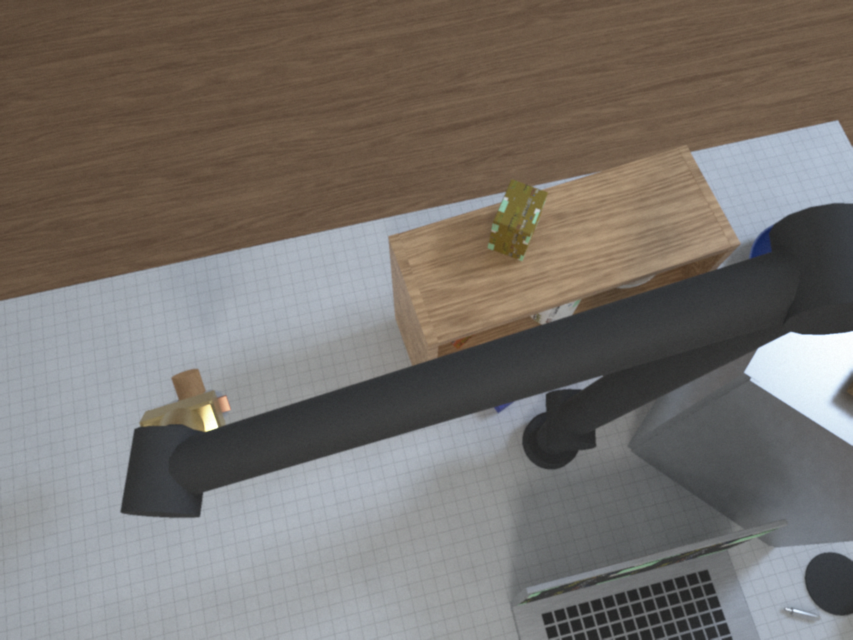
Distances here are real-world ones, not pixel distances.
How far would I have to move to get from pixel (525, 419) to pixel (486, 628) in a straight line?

12.7 in.

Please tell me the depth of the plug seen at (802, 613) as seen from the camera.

41.5 in.

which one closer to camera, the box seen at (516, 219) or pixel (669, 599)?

The box seen at (516, 219).

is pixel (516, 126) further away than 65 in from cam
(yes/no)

Yes.

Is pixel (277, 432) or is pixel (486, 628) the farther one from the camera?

Pixel (486, 628).

